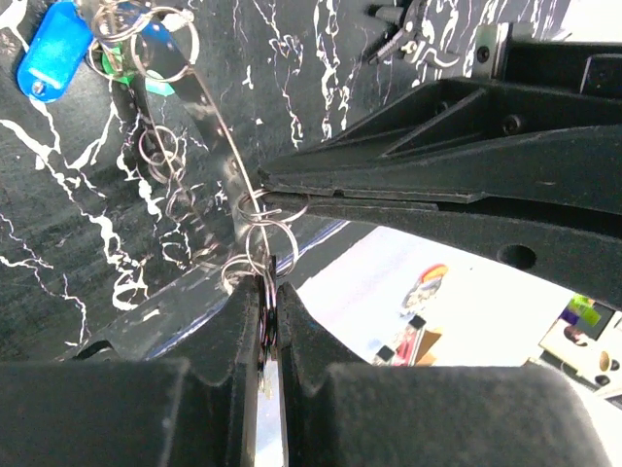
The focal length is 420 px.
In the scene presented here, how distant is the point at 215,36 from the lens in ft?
0.805

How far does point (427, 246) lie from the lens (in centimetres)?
73.9

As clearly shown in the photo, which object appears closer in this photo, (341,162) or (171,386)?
(171,386)

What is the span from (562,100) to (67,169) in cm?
22.4

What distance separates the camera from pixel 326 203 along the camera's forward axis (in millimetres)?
133

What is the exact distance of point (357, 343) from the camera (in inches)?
28.95

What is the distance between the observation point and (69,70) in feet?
0.626

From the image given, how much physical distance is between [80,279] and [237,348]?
0.220 meters

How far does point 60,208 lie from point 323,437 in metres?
0.237

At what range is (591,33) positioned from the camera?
0.686 meters

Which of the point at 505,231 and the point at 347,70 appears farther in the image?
the point at 347,70

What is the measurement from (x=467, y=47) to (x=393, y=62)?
14.4 cm

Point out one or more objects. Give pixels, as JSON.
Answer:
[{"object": "keyring", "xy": [261, 226]}, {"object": "bright flat metal strip", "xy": [205, 117]}]

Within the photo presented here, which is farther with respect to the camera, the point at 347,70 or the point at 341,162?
the point at 347,70

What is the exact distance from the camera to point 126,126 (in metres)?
0.232

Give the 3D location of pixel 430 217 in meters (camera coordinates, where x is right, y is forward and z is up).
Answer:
(0.035, 0.127, 0.005)

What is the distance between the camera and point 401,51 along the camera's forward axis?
39.6 cm

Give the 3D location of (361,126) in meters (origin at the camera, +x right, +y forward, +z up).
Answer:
(0.018, 0.154, 0.038)
